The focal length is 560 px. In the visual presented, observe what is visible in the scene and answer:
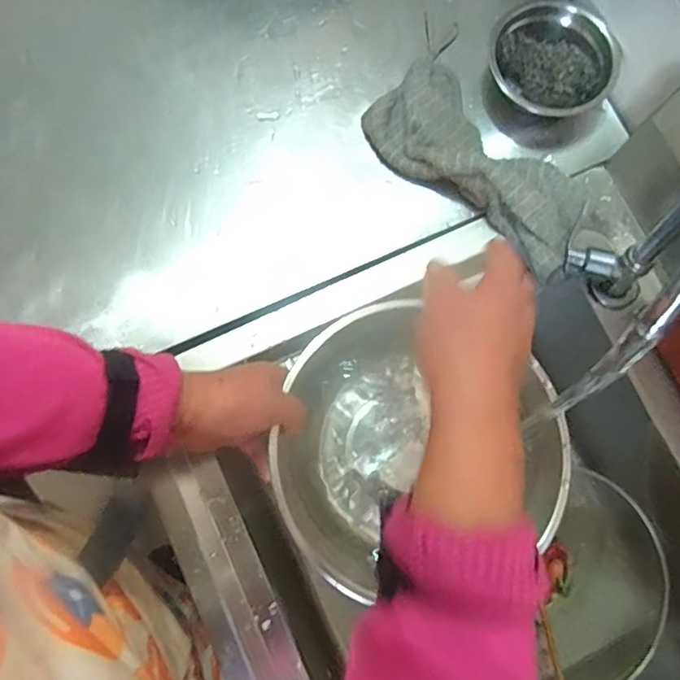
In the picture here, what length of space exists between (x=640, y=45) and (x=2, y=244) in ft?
2.18

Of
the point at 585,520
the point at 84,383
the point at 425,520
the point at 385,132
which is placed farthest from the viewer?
the point at 585,520

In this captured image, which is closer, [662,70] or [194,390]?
[194,390]

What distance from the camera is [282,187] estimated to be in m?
0.59

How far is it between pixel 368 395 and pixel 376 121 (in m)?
0.28

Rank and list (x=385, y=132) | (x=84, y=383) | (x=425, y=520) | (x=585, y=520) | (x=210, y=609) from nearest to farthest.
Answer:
1. (x=425, y=520)
2. (x=84, y=383)
3. (x=210, y=609)
4. (x=385, y=132)
5. (x=585, y=520)

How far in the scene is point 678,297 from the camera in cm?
32.5

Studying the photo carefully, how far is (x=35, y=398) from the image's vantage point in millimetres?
336

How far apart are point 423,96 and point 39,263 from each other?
0.42m

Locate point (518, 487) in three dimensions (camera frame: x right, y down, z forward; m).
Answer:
(0.087, 0.072, 0.277)

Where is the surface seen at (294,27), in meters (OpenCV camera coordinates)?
(-0.049, -0.338, 0.611)

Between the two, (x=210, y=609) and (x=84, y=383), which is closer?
(x=84, y=383)

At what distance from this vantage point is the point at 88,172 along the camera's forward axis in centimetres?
58.3

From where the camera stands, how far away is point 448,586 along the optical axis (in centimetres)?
26.3

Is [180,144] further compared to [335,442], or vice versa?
[180,144]

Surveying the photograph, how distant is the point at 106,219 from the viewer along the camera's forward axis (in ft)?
1.89

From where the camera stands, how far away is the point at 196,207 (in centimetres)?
58.6

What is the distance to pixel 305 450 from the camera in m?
0.51

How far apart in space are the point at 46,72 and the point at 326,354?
43.6cm

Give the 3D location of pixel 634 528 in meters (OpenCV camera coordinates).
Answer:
(0.360, 0.230, 0.690)

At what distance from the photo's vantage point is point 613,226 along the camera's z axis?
0.58 meters

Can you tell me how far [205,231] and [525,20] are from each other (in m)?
0.39

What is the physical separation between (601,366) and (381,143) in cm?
32.0
